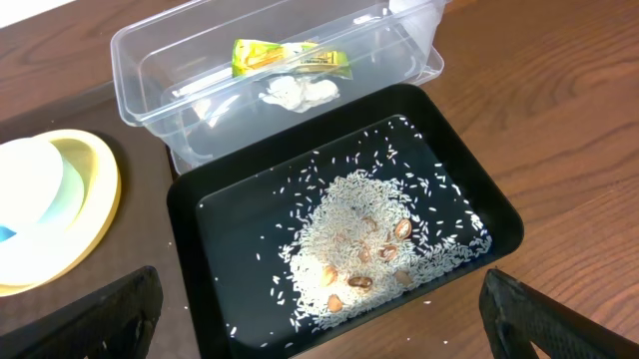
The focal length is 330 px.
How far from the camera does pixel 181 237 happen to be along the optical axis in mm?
297

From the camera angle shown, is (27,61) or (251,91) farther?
(27,61)

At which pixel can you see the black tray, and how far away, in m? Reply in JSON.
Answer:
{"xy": [215, 229], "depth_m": 0.320}

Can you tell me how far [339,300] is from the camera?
27.6cm

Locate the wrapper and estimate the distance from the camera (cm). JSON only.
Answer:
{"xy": [289, 58], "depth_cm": 27.6}

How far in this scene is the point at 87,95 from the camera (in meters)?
0.43

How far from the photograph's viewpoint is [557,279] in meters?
0.26

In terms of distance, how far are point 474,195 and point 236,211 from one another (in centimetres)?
22.6

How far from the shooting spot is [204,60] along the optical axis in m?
0.37

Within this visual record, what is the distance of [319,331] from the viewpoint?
0.881ft

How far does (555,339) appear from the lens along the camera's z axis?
6.6 centimetres

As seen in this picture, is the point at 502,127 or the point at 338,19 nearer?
the point at 502,127

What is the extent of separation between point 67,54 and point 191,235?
0.38 metres

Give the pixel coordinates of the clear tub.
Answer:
(140, 69)

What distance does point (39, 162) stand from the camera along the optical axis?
12.78 inches

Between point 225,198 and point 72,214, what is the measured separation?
0.534 feet

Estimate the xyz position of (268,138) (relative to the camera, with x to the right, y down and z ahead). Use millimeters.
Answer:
(-48, -40, 320)

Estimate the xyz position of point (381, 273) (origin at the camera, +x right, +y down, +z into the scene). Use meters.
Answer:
(0.057, 0.083, 0.280)

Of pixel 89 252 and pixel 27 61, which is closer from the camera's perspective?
pixel 89 252

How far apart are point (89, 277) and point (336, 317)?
0.801 feet
